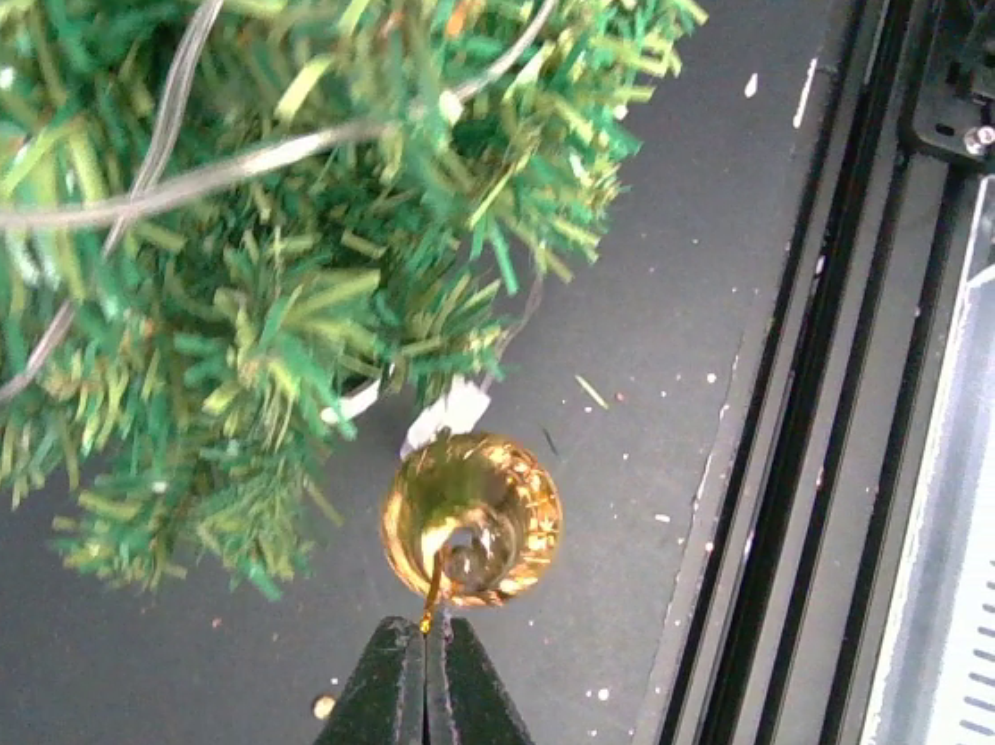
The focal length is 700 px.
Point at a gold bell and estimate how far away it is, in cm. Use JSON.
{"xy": [472, 502], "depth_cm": 12.4}
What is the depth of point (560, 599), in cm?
32.6
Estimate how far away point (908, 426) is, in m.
0.352
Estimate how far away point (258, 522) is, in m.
0.148
